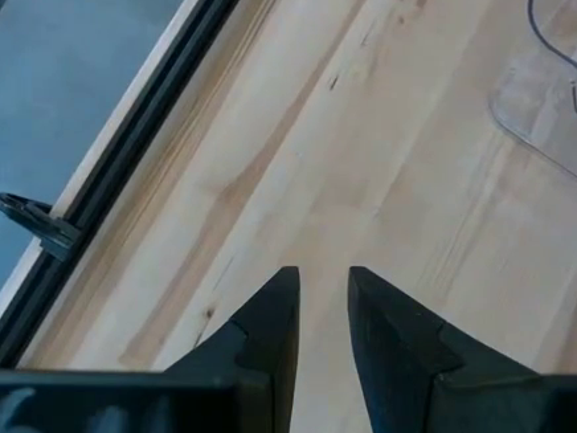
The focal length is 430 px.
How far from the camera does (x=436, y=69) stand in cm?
32.5

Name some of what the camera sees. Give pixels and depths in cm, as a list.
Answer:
- dark frame rail (127,171): 33.9 cm

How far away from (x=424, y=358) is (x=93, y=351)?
0.316 m

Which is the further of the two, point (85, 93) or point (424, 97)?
point (85, 93)

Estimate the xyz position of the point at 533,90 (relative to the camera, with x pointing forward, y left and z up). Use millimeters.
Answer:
(312, -181, 93)

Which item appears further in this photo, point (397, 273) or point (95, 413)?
point (397, 273)

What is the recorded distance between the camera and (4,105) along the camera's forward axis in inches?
54.71

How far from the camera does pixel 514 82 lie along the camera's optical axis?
12.41 inches

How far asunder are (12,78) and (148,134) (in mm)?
1388

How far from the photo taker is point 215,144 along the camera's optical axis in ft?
1.107

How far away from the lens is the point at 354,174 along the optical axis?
0.319m

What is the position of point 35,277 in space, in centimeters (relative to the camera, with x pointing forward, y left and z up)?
(31.9, 19.0, -4.5)

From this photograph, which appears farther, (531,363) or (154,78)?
(154,78)

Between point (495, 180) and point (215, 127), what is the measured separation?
0.702ft

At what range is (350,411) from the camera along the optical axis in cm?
28.9

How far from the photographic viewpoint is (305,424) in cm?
29.2

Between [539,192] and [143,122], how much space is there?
0.975 feet

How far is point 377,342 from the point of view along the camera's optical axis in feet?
0.268
